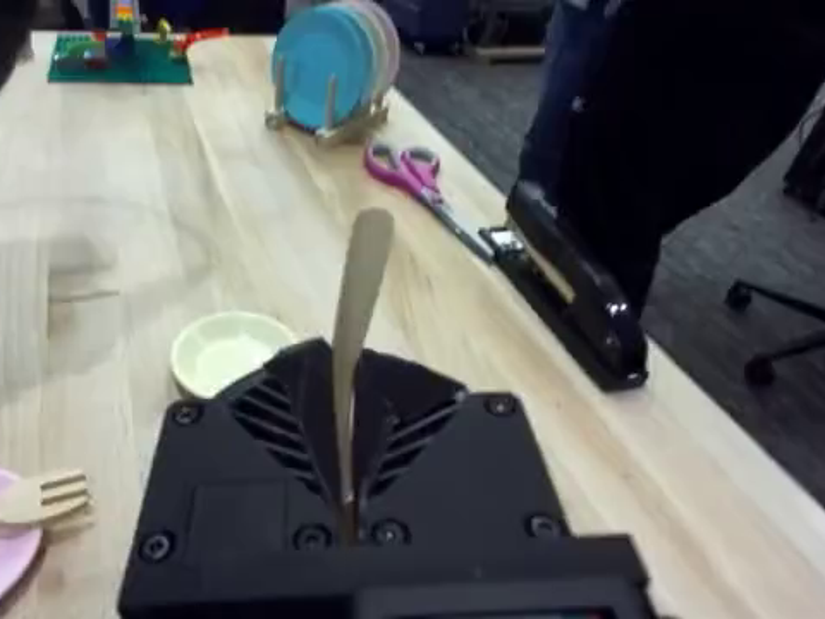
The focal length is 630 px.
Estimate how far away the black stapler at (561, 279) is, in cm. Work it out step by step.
Real span: about 16.1 cm
Edges: (509, 215), (644, 381)
Span in the image = sqrt((644 - 509)^2 + (381 - 215)^2) = 214 px
Depth = focal length * real span / span in the image = 630 * 16.1 / 214 = 47.4 cm
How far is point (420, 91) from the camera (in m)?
3.282
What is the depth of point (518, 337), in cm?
44.1
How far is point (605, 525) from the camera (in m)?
0.328
